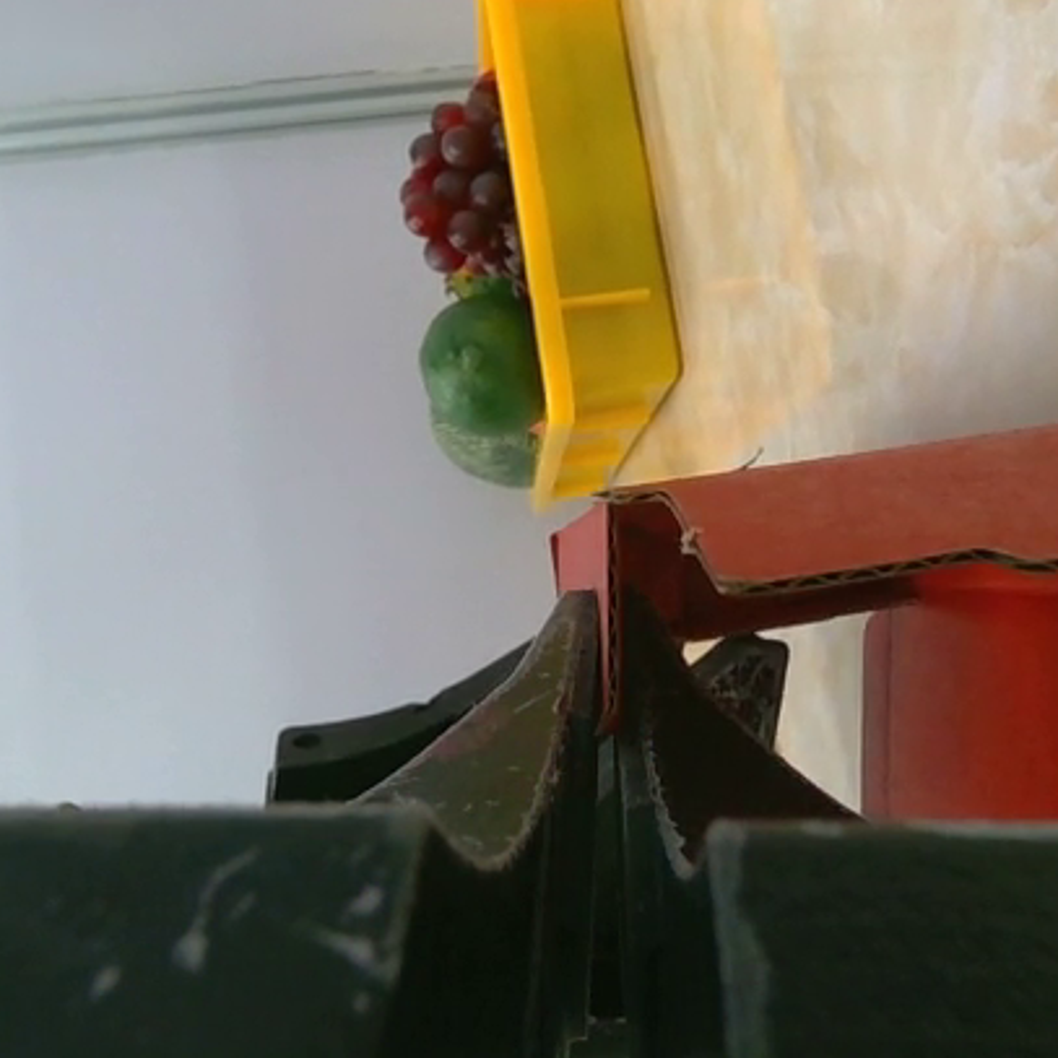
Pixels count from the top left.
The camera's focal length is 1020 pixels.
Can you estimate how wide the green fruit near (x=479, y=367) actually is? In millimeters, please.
Around 51 millimeters across.
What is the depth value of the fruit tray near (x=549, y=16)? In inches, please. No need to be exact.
The camera is 18 inches from the fruit tray near (x=549, y=16).
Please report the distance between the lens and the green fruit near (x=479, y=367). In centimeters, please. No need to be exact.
44 centimeters or so.
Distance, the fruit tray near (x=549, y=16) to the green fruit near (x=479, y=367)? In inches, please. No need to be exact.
Somewhere around 7 inches.
